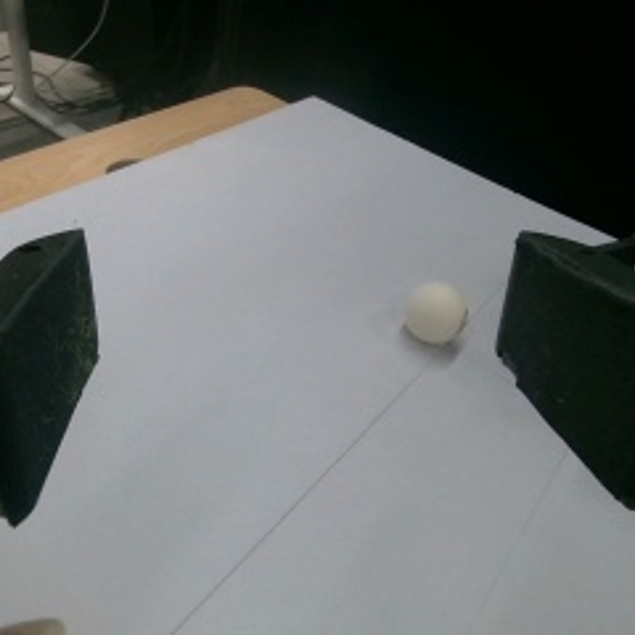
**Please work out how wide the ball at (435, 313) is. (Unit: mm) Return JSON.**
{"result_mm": 39}

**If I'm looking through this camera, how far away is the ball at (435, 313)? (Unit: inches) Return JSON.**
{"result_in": 14.1}

